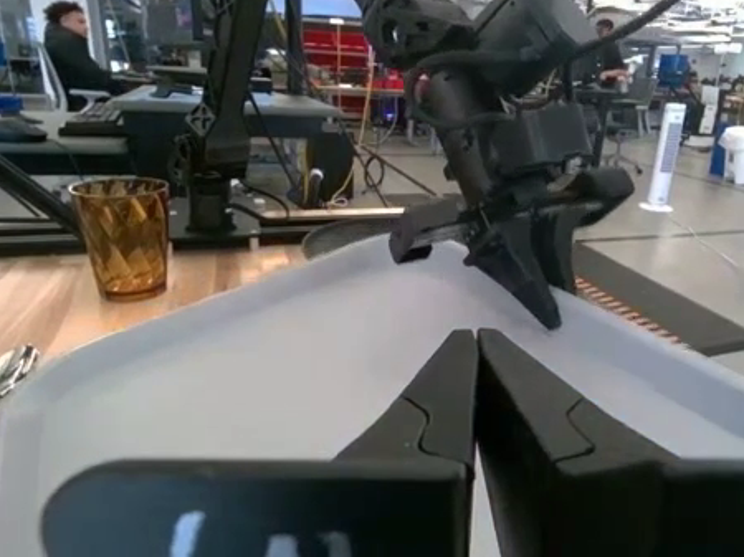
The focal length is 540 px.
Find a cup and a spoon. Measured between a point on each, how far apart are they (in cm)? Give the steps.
Cup: pixel (121, 204), depth ≈ 50.7 cm
Spoon: pixel (17, 361), depth ≈ 42.7 cm
Offset across the image ≈ 14.1 cm
Depth offset = 50.7 - 42.7 = 8.0 cm
Distance = √(offset across the image² + depth offset²) = √(14.1² + 8.0²) = 16.2 cm
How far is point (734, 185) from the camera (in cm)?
528.1
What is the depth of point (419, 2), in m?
0.383
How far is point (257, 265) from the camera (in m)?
0.673
